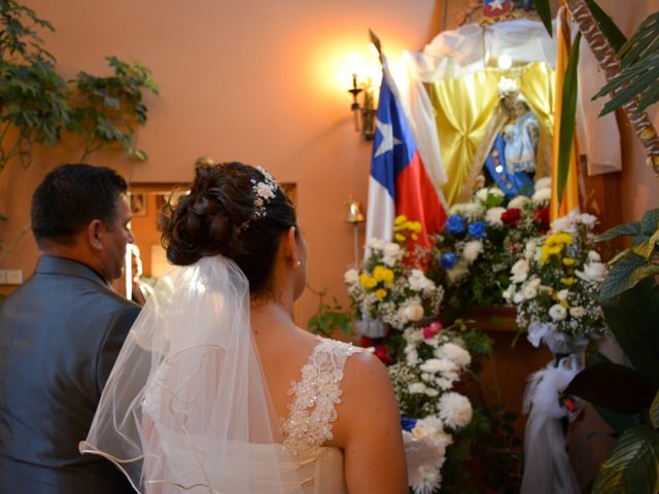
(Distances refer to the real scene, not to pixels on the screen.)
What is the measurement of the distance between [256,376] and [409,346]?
1.62m

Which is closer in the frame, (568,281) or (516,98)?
(568,281)

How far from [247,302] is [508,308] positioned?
2.48 meters

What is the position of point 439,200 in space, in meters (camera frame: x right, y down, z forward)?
(0.65, -0.28, 3.73)

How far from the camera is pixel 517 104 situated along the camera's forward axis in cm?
377

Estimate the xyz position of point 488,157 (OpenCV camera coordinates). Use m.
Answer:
(0.97, -0.54, 3.83)

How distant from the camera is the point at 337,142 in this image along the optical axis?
13.7ft

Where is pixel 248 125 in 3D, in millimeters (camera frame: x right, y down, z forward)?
(-543, -820, 4215)

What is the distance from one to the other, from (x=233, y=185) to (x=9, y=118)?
3.22 metres

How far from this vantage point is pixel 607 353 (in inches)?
121

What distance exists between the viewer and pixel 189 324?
4.21 ft

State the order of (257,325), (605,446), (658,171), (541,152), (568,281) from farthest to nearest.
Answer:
(541,152) > (605,446) > (568,281) > (658,171) > (257,325)

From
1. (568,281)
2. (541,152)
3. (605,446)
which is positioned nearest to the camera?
(568,281)

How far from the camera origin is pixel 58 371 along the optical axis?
1.64 meters

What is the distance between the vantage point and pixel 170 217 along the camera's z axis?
4.41 feet

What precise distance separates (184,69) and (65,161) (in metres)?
1.01

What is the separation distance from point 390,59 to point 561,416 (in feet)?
8.33

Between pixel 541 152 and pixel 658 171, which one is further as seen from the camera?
pixel 541 152

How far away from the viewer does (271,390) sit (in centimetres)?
122

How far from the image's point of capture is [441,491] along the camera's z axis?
241cm

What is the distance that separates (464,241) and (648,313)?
5.58 feet

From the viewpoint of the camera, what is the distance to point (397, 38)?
165 inches

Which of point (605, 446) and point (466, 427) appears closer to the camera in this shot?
point (466, 427)
